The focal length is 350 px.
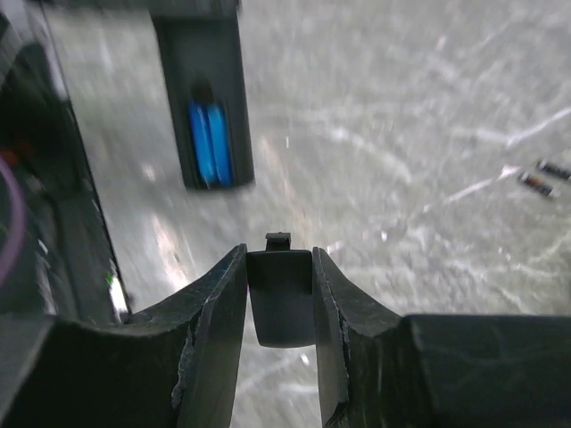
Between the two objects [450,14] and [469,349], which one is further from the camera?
[450,14]

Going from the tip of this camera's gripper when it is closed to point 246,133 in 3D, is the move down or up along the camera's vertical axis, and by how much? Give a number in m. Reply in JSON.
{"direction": "up", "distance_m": 0.067}

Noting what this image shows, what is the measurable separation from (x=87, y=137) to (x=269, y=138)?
0.649ft

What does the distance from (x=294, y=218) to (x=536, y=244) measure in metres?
0.25

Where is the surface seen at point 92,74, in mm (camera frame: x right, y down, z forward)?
(-230, -159, 400)

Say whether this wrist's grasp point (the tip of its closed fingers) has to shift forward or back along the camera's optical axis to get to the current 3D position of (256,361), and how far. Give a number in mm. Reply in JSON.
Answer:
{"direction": "forward", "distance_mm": 173}

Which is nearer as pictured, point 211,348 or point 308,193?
point 211,348

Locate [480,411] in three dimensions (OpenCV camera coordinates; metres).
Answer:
(0.016, 0.017, 0.029)

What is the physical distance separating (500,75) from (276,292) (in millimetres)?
428

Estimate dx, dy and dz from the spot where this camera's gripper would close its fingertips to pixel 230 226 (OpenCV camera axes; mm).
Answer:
(-57, -3, 207)

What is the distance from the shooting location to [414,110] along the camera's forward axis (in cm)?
40.2

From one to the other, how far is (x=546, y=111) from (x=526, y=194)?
0.11 metres

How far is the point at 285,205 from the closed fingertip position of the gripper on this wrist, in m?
0.22

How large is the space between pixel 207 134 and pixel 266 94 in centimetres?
21.5

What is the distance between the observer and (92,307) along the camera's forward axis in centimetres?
32.9

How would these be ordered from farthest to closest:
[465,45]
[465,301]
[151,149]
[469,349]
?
[465,45], [151,149], [465,301], [469,349]

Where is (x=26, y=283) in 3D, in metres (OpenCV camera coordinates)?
(-0.252, 0.067, 0.329)

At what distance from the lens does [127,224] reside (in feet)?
1.16

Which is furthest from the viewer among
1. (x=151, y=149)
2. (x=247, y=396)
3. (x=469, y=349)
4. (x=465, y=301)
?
(x=151, y=149)

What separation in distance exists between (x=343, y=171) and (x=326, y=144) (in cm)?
3.7

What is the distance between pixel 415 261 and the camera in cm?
35.3

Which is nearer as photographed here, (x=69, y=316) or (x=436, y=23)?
(x=69, y=316)

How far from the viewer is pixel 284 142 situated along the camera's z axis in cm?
38.5

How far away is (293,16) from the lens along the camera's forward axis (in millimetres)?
433

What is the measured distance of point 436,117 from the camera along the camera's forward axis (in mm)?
401

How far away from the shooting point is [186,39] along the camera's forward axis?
0.19 meters

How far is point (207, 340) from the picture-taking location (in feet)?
0.24
